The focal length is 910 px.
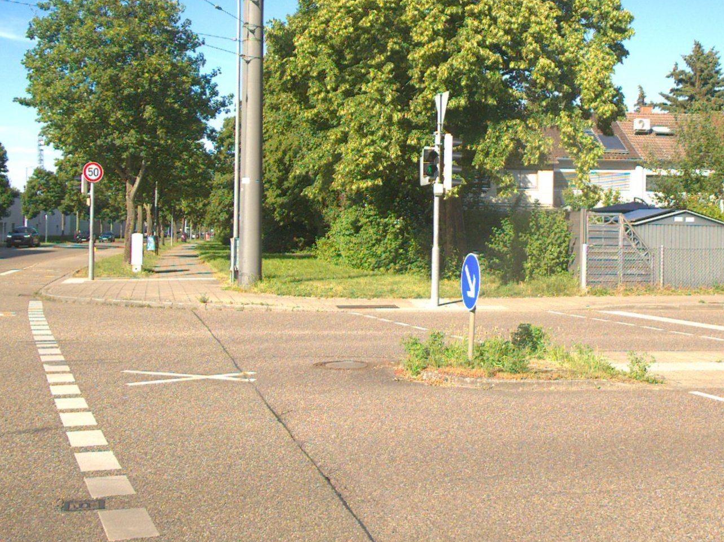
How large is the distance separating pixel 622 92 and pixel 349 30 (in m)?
8.54

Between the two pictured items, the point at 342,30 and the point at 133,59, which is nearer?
the point at 342,30

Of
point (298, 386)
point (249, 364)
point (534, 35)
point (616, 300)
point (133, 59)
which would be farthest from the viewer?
point (133, 59)

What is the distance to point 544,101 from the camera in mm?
21299

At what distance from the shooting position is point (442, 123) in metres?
21.6

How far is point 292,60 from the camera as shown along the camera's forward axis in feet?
75.7

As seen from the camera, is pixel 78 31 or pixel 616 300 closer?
pixel 616 300

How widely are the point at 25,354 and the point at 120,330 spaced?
2881 mm

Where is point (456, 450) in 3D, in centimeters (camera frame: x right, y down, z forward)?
(68, 123, 656)

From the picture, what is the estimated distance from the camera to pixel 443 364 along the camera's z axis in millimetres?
9744

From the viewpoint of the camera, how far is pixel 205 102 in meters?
38.0

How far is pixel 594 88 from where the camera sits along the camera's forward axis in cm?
2082

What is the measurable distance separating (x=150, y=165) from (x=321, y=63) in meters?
19.4

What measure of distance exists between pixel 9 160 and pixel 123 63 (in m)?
48.0

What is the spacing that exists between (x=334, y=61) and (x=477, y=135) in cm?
401

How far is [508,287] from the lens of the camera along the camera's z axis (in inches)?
834

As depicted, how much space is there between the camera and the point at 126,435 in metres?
6.99

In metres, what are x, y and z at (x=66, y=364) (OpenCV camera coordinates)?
(-3.26, 0.98, 10.29)

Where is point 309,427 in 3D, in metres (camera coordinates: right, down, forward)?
(-0.41, 1.18, 7.26)

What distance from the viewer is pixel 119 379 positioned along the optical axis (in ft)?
30.6

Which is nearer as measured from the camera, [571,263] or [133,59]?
[571,263]

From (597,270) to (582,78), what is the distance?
4311mm

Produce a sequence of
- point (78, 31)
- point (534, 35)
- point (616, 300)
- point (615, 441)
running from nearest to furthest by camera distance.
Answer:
1. point (615, 441)
2. point (616, 300)
3. point (534, 35)
4. point (78, 31)
